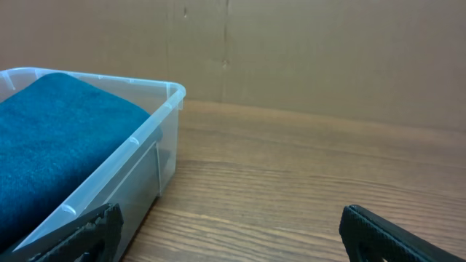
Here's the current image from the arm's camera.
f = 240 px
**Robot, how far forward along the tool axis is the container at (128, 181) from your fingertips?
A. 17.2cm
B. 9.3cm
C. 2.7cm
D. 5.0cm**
B. 9.3cm

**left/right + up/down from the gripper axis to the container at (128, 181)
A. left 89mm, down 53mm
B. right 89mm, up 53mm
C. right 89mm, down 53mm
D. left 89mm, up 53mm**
A. left 89mm, down 53mm

